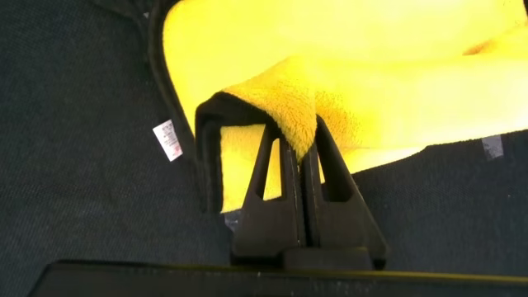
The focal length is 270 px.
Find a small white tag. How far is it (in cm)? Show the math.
Location: (167, 139)
Opposite edges: (161, 123), (177, 157)
Span in the image = √((177 − 161)² + (157 − 123)²) = 38 px
Real span ≈ 2.4 cm
Depth = focal length × real span / span in the image = 270 × 2.4 / 38 = 17.1 cm
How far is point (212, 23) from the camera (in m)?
0.172
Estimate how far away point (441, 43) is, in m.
0.202
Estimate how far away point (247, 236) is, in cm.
7.9
